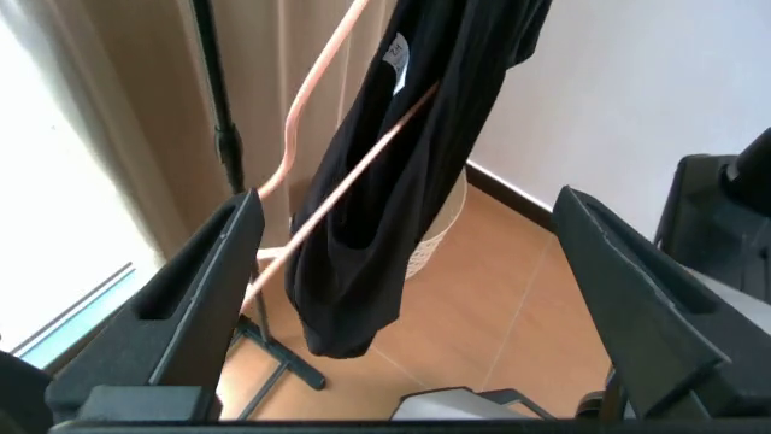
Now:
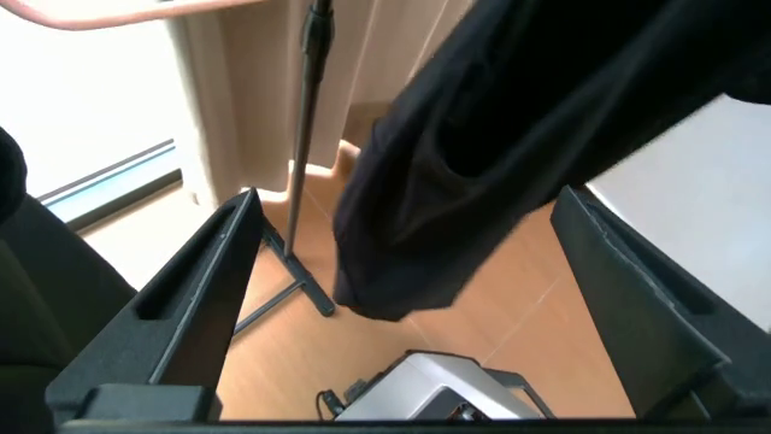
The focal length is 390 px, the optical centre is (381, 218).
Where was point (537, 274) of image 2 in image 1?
[507, 289]
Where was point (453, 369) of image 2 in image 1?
[447, 401]
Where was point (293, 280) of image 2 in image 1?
[278, 363]
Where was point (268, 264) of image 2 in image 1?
[250, 355]
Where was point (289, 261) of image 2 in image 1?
[270, 345]
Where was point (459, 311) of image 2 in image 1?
[445, 346]
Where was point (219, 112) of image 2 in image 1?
[167, 226]
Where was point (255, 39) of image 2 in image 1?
[185, 156]
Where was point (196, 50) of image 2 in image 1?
[132, 181]
